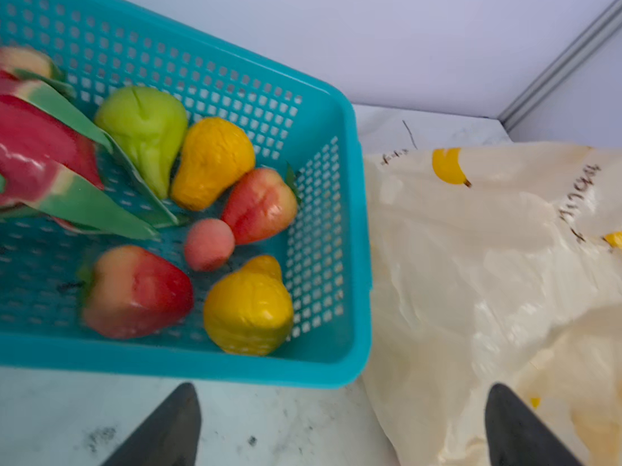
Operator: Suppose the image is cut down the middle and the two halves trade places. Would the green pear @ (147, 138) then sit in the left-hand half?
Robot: No.
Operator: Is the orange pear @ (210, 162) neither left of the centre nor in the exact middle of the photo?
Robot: No.
